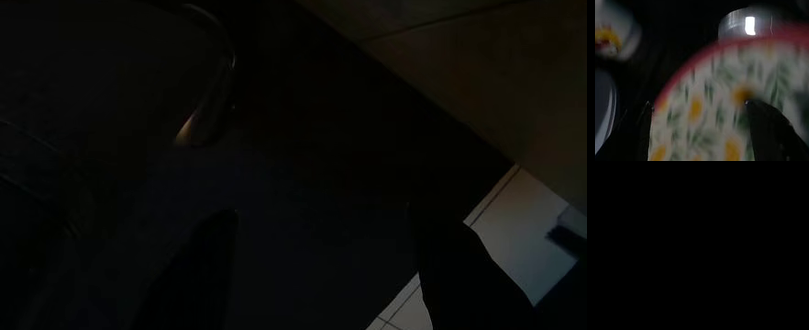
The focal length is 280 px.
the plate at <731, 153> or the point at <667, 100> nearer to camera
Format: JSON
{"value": "plate at <731, 153>"}
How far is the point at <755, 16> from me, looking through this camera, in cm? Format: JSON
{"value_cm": 23.5}
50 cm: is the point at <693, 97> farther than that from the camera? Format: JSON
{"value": false}
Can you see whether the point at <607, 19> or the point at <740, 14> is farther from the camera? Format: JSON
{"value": "point at <607, 19>"}
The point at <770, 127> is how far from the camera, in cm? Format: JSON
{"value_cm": 8.8}
